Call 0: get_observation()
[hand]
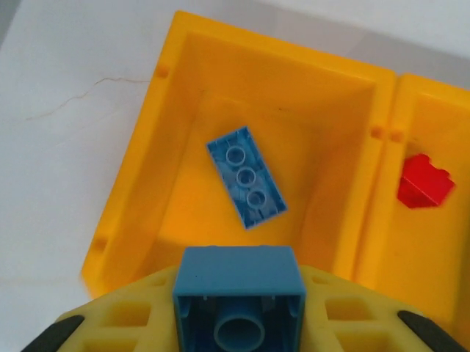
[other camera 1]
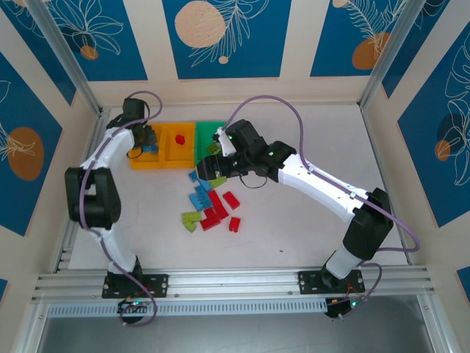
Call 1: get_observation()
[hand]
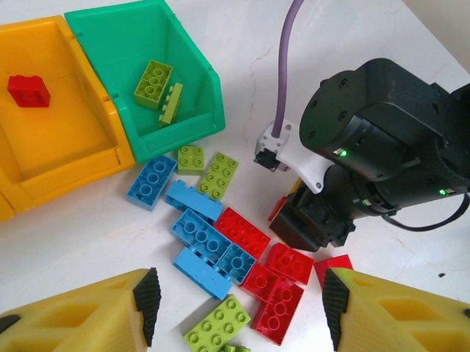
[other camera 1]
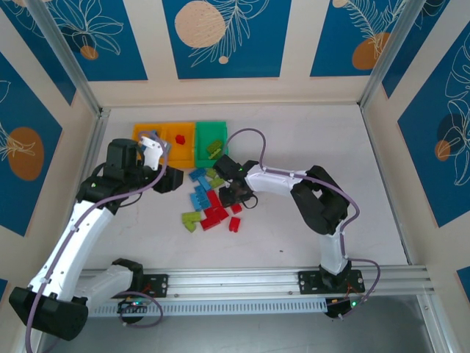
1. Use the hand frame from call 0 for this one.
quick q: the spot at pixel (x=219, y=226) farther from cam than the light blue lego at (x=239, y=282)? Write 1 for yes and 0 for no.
1
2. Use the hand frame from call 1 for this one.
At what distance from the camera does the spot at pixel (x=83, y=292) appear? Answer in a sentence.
Measured from the camera, the spot at pixel (x=83, y=292) is 7.4cm away.
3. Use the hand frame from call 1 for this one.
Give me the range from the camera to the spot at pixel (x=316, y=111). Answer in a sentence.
The spot at pixel (x=316, y=111) sits 20.3cm from the camera.
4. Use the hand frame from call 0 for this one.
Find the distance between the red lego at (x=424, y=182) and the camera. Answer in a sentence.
Looking through the camera, the red lego at (x=424, y=182) is about 18.4cm away.
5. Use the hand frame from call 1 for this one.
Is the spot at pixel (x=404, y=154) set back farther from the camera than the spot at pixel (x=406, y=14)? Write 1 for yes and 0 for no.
0
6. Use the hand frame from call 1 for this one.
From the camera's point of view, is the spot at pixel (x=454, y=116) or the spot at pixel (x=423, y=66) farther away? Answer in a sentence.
In terms of distance to the camera, between the spot at pixel (x=423, y=66) and the spot at pixel (x=454, y=116) the larger belongs to the spot at pixel (x=423, y=66).
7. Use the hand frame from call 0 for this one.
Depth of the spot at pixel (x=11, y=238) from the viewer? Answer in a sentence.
Relative to the camera, the spot at pixel (x=11, y=238) sits at a depth of 20.7cm.
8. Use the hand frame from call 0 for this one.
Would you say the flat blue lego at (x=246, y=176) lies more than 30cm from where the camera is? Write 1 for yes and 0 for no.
0
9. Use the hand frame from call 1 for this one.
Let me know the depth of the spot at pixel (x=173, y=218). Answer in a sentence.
The scene depth at the spot at pixel (x=173, y=218) is 33.8cm.
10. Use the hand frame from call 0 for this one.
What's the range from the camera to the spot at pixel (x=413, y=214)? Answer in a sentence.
From the look of it, the spot at pixel (x=413, y=214) is 21.1cm from the camera.
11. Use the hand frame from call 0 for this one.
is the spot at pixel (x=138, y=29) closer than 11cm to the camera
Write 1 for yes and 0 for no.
0
